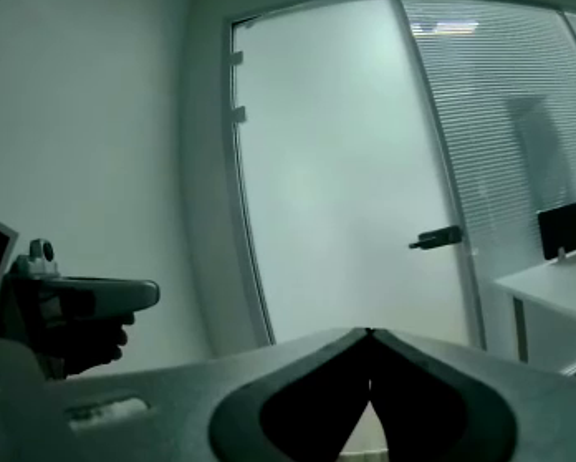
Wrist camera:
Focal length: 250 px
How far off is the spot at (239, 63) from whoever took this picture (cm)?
111.3 centimeters

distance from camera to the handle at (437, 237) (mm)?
823 millimeters

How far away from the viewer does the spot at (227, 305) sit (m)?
1.112 meters

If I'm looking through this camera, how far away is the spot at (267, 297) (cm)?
110.3 centimeters

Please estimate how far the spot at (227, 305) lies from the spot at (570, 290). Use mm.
1297 millimeters

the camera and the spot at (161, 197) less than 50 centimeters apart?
No

